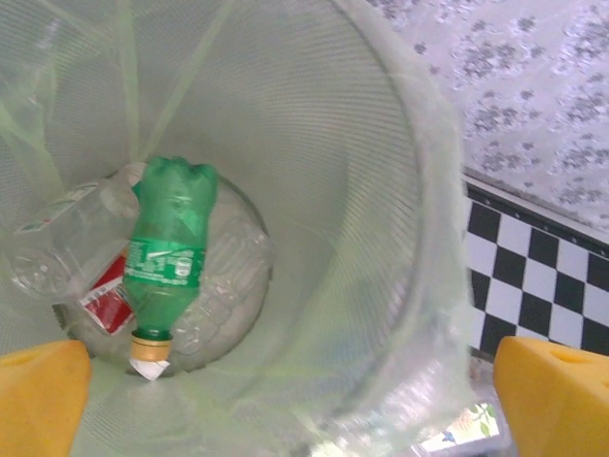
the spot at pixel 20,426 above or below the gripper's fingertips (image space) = below
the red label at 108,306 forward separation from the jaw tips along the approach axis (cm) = 20.7
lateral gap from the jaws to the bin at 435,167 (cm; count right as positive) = 6.0
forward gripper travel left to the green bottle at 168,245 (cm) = 17.4
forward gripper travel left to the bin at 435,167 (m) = 0.089
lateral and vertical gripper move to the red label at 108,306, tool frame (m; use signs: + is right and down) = (-0.156, 0.154)
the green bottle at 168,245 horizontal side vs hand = left
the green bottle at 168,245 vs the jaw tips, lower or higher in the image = higher
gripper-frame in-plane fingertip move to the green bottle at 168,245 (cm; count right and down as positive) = (-8.4, 7.2)
